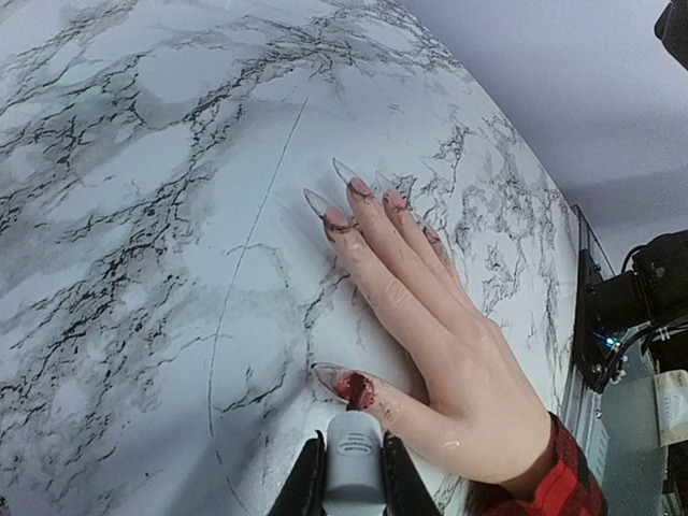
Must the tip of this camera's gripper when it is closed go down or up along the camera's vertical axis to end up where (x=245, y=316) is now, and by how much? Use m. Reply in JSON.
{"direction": "up", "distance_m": 0.034}

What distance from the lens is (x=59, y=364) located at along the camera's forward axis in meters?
0.09

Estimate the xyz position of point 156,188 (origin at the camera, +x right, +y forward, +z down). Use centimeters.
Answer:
(-7.8, 12.9, -3.1)

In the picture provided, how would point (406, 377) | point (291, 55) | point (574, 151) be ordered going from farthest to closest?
point (574, 151)
point (291, 55)
point (406, 377)

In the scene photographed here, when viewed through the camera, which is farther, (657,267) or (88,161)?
(657,267)

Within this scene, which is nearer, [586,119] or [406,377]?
[406,377]

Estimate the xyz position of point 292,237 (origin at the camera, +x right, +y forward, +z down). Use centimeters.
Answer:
(-2.6, 16.0, -1.2)

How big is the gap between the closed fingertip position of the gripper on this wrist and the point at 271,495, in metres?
0.04

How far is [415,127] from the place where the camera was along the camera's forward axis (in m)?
0.27

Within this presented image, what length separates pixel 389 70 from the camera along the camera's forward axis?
0.28m

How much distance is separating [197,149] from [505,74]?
1.576 ft

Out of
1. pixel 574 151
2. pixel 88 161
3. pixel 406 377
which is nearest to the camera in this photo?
pixel 88 161

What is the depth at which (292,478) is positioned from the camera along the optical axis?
6.7 cm

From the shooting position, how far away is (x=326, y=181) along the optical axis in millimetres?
185

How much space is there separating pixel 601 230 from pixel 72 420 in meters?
0.70

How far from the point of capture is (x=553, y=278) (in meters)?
0.32

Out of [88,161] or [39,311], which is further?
[88,161]

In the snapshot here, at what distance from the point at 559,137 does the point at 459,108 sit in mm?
248

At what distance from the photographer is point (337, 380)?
12.3 cm

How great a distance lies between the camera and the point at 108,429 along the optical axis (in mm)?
89

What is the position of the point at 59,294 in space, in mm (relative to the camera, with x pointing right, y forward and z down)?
(-97, 94, 10)

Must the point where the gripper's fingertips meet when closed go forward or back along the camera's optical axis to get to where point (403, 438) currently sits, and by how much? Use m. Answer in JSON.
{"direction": "forward", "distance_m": 0.042}

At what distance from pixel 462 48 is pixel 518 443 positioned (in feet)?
1.69

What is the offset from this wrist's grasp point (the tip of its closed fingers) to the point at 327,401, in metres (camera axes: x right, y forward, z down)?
(-0.010, 0.046, 0.001)

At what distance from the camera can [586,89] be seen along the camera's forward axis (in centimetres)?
40.3

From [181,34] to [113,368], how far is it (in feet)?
0.60

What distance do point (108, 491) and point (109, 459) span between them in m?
0.01
